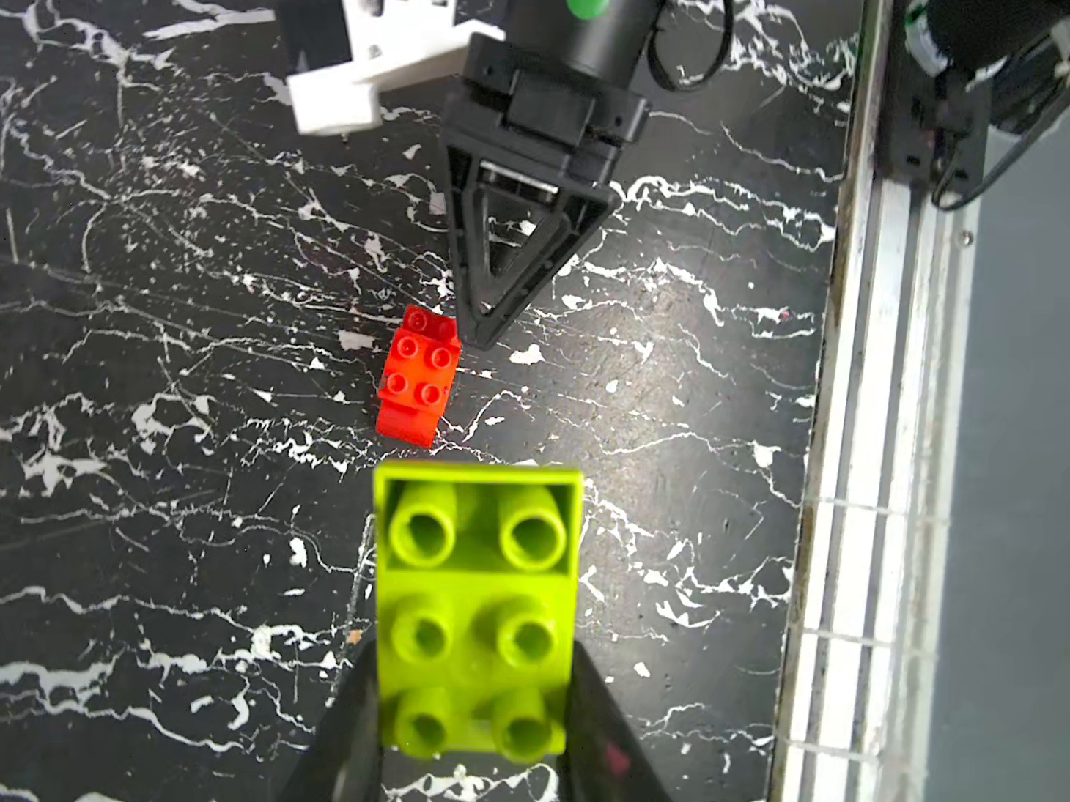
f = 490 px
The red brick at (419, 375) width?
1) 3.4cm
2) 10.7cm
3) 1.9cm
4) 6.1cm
1) 3.4cm
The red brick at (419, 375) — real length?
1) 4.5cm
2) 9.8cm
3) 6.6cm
3) 6.6cm
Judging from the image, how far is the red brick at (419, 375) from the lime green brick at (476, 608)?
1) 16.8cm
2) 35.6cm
1) 16.8cm
